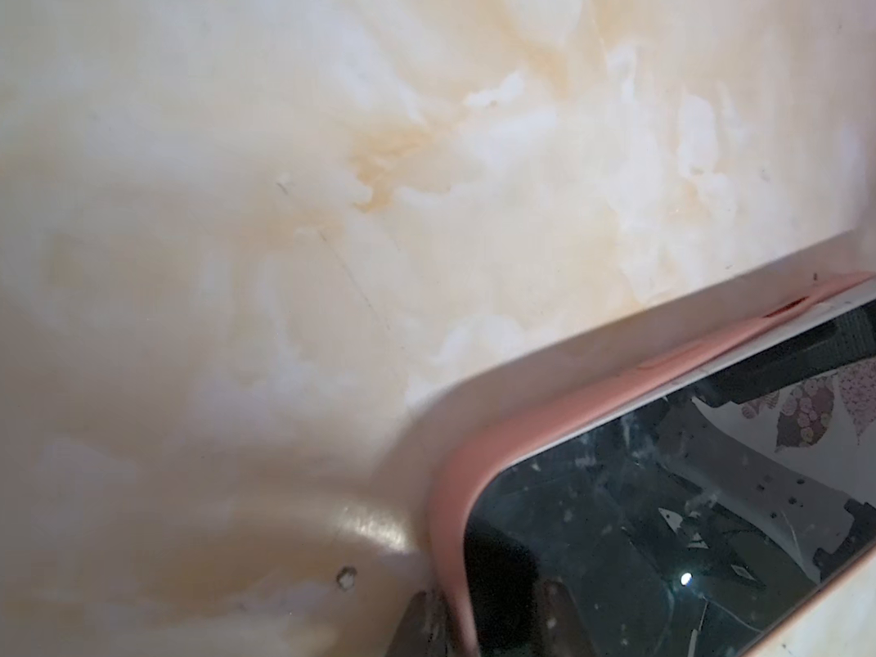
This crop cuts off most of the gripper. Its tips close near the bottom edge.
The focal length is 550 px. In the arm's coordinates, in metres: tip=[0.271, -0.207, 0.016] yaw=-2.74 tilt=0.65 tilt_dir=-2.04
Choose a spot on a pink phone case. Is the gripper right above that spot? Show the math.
Pink phone case: pixel (449, 524)
Going straight down, the gripper lands at: (480, 627)
Offset right in the picture: about -0.005 m
Offset up in the picture: about 0.018 m
Picture right, in the arm's axes = (cos(yaw), sin(yaw)) = (cos(-2.74), sin(-2.74)) = (-0.920, -0.391)
Picture up, in the arm's axes = (-sin(yaw), cos(yaw)) = (0.391, -0.920)
Move = offset right * picture right + offset up * picture up = -0.005 * (-0.920, -0.391) + 0.018 * (0.391, -0.920) = (0.012, -0.015) m
Target = tip + move = (0.271, -0.207) + (0.012, -0.015) = (0.283, -0.222) m
Distance to move = sqrt(0.012^2 + (-0.015)^2) = 0.019 m
Lined up (within 0.02 m)? 0.019 < 0.02, so yes
